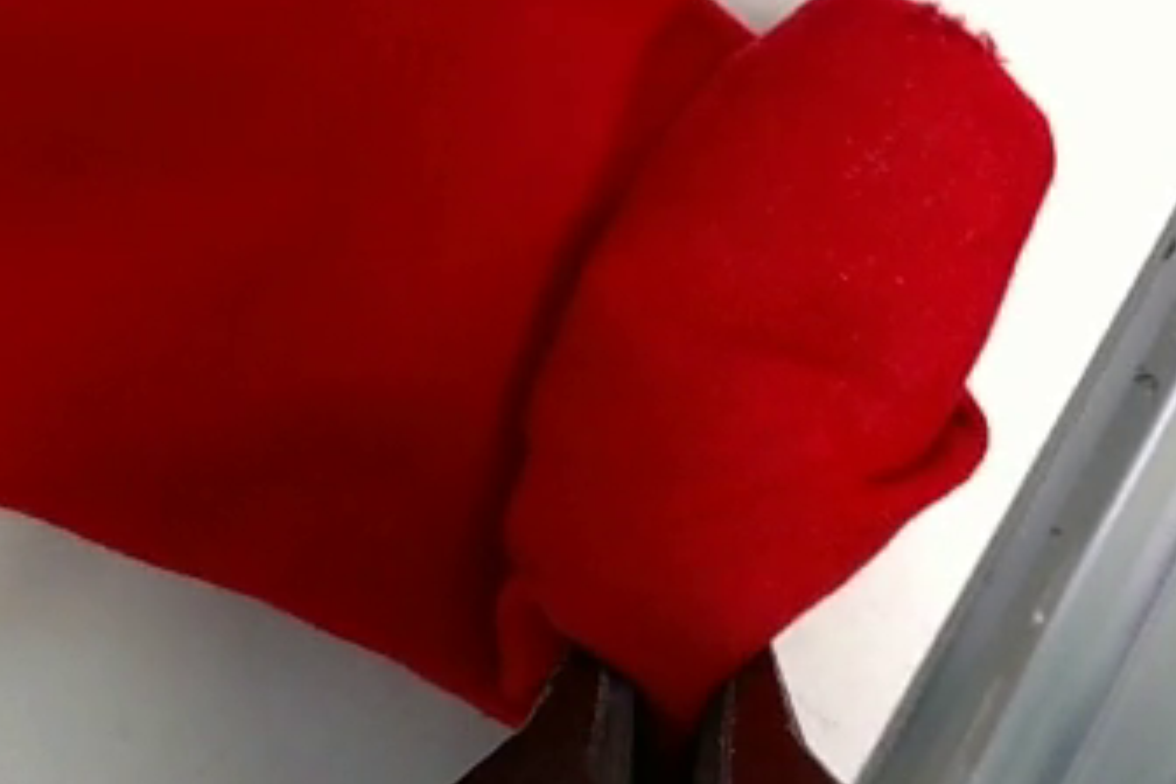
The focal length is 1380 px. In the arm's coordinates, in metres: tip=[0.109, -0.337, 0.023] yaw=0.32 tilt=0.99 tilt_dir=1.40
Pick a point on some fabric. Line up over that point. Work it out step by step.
Fabric: pixel (176, 141)
Where the gripper would land: (615, 634)
Error right in the image ≈ -0.051 m
Error up in the image ≈ 0.051 m
Image right, in the arm's axes = (cos(yaw), sin(yaw)) = (cos(0.32), sin(0.32)) = (0.949, 0.315)
Image up, in the arm's axes = (-sin(yaw), cos(yaw)) = (-0.315, 0.949)
Move = error right × image right + error up × image up = -0.051 × (0.949, 0.315) + 0.051 × (-0.315, 0.949) = (-0.064, 0.032) m
Goal = tip + move = (0.109, -0.337) + (-0.064, 0.032) = (0.045, -0.305) m
Distance to move = √((-0.064)² + 0.032²) = 0.072 m
Lined up before the move (within 0.02 m)? 0.072 ≥ 0.02, so no
